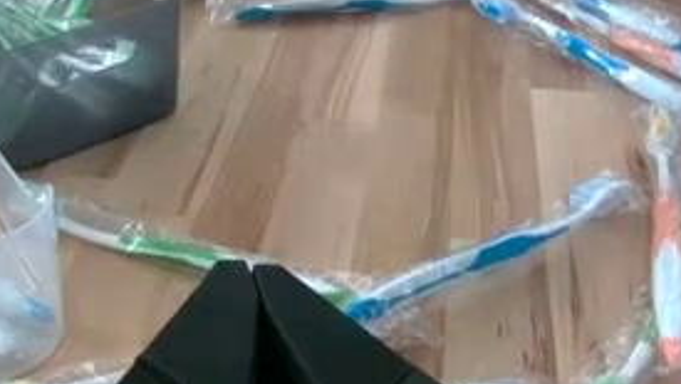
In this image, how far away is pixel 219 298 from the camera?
92 mm

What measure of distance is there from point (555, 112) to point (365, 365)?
439mm

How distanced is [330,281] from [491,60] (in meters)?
0.23

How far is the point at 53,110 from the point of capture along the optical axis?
43.1 cm

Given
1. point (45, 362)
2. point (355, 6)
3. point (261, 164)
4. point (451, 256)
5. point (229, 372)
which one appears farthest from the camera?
point (355, 6)

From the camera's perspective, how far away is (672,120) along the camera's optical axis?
0.48 metres

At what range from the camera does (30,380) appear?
32.5 cm

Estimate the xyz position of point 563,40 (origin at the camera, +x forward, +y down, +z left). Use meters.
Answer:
(0.546, -0.097, -0.138)

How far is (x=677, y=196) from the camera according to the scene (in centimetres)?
42.8

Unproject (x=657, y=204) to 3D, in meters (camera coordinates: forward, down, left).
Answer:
(0.423, 0.006, -0.149)

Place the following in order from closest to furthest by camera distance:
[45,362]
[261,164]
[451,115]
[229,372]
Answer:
[229,372]
[45,362]
[261,164]
[451,115]

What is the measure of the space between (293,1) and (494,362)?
336 millimetres

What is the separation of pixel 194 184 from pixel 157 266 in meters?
0.07

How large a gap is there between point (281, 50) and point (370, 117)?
9.9cm

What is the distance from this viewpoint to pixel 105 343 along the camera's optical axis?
0.35 meters

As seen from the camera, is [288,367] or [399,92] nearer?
[288,367]

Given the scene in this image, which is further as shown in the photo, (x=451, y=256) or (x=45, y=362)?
(x=451, y=256)

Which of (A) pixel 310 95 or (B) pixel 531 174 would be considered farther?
(A) pixel 310 95

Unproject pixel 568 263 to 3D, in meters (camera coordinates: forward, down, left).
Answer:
(0.399, 0.033, -0.102)

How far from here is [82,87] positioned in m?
0.44

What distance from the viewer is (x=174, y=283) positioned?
0.38m

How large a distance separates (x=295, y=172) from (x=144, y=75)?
10.7cm

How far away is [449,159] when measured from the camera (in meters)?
0.46
